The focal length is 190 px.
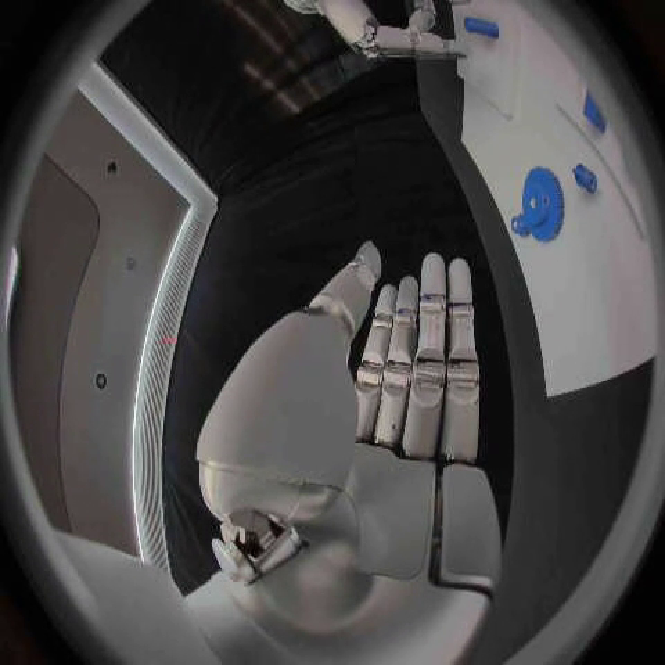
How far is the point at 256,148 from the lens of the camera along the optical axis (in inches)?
48.22

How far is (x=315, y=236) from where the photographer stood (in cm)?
88.6

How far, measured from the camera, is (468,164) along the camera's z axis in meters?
0.24

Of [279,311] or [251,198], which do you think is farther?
[251,198]

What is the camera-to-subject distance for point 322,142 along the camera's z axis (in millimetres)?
1110

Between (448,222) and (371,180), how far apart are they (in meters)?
0.44

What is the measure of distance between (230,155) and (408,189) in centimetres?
154.5

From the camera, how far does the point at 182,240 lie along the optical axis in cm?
122.7

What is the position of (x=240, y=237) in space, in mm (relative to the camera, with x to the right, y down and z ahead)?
(-664, -539, 1163)

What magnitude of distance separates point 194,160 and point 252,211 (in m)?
0.90

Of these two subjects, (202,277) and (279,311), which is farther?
(202,277)

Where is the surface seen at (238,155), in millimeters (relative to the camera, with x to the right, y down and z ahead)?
(-846, -1262, 1252)

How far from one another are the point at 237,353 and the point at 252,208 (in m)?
0.90

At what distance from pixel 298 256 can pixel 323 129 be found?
3.200 feet

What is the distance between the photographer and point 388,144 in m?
0.87

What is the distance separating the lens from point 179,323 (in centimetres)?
118.8

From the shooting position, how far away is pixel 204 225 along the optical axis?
1415mm

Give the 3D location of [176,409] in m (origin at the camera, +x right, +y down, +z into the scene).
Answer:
(-1.138, 0.448, 1.021)

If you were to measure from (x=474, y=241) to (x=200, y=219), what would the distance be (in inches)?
81.53

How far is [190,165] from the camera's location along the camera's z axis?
115.5 centimetres

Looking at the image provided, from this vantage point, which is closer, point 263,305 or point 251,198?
point 263,305
